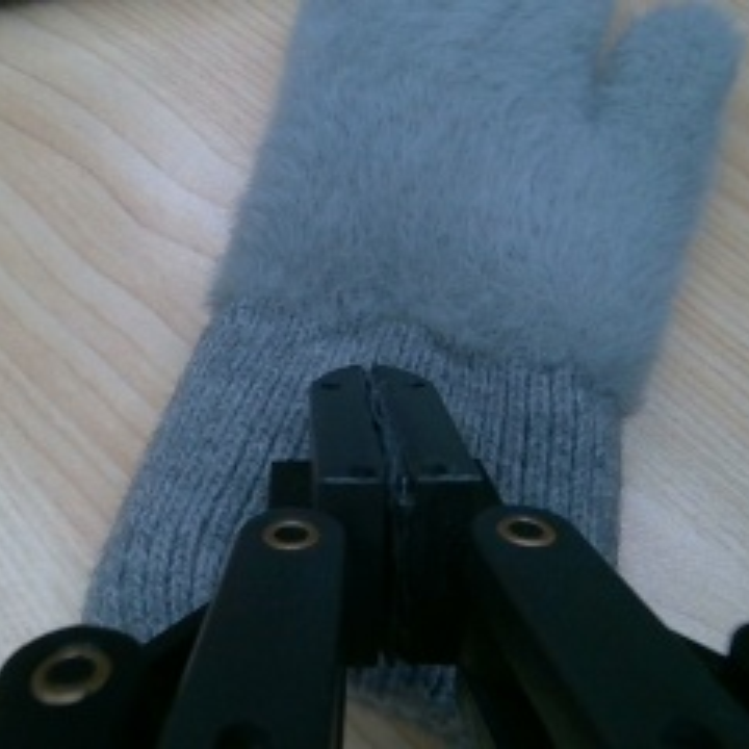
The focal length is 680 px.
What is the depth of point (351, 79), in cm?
17.3
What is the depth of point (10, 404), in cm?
14.3
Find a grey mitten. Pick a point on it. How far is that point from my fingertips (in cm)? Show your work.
Where the fingertips would meet: pixel (361, 413), depth: about 11.2 cm
Grey mitten: pixel (472, 210), depth: about 15.6 cm
Ahead = object depth - fingertip depth = 15.6 - 11.2 = 4.4 cm
Right of the fingertips: about 2.9 cm
Down from the fingertips: about -4.4 cm
Total distance = sqrt(ahead^2 + right^2 + down^2) = sqrt(4.4^2 + 2.9^2 + (-4.4)^2) = 6.9 cm
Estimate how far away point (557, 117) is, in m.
0.168
